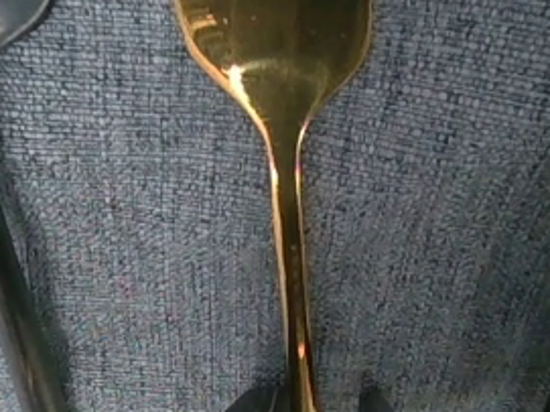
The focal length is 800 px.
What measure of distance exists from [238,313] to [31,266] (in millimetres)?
34

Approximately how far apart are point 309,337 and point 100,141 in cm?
4.6

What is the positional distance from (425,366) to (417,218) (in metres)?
0.03

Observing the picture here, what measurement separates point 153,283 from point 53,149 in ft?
0.09

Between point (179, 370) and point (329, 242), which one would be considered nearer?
point (329, 242)

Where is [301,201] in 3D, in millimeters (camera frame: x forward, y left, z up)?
(117, -4, 0)

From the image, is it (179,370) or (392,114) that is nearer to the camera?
(392,114)

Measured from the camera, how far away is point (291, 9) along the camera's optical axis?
9.9 centimetres

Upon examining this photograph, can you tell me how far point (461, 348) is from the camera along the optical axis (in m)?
0.13

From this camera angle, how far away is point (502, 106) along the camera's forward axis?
103mm

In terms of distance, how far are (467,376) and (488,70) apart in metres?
0.06

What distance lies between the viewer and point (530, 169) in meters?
0.11

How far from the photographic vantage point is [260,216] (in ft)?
0.39

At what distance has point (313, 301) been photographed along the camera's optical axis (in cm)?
12.9

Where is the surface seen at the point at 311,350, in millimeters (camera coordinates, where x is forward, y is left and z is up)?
(134, -6, -25)

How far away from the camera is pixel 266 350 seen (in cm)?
13.8

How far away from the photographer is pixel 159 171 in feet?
0.39

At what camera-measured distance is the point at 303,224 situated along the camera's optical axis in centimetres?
11.9

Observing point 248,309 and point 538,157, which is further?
point 248,309

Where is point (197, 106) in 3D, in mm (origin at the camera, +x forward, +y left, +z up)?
(111, 10, 13)
